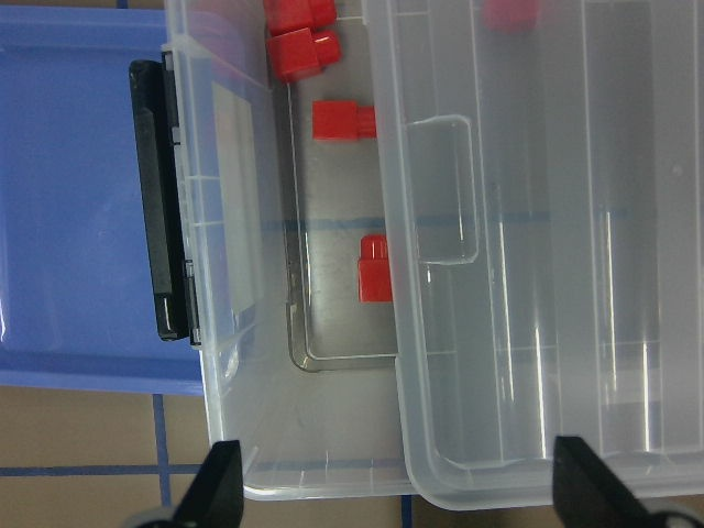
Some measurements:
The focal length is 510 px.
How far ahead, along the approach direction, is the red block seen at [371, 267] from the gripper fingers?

27.9 cm from the fingertips.

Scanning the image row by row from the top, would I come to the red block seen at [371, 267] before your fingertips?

Yes.

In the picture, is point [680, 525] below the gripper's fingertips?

Yes.

